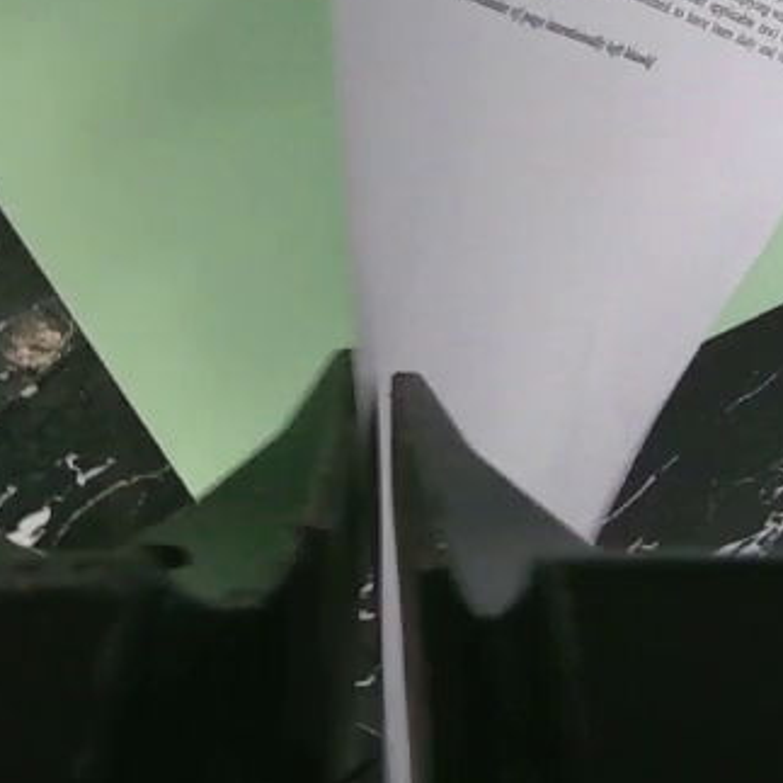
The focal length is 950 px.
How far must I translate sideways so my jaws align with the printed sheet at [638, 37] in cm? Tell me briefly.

From here, 6.2 cm right.

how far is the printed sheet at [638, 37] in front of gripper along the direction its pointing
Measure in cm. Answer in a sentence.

I'd say 10.2 cm.

